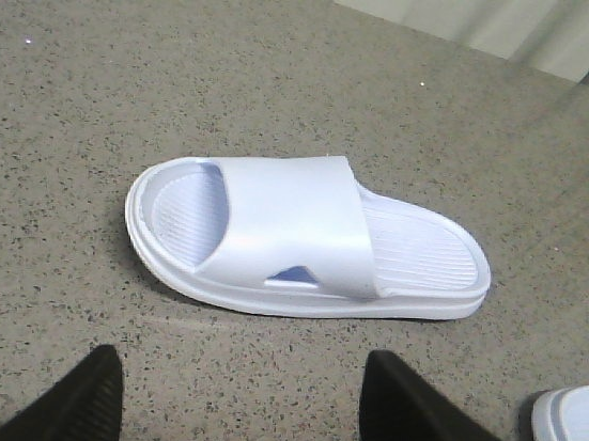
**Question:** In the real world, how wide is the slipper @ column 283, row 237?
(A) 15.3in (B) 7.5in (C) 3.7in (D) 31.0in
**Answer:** (C)

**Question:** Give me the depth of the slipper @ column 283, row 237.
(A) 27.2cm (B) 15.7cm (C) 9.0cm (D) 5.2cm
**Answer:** (A)

